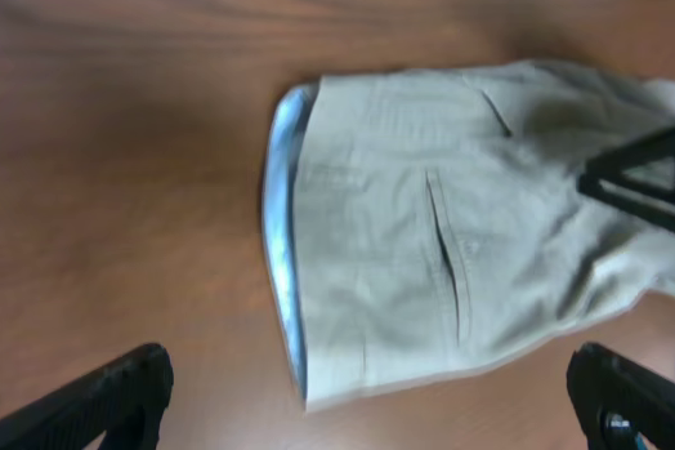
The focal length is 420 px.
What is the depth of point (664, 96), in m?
0.474
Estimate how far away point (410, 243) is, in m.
0.328
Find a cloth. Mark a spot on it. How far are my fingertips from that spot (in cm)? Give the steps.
Where the fingertips would meet: at (369, 366), depth ≈ 9.5 cm
Cloth: at (463, 262), depth ≈ 33.9 cm
Forward = object depth - fingertip depth = 33.9 - 9.5 = 24.4 cm
Right of the fingertips ≈ 7.3 cm
Down from the fingertips ≈ 0.2 cm
Distance = √(forward² + right² + down²) = √(24.4² + 7.3² + 0.2²) = 25.5 cm
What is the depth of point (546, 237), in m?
0.370
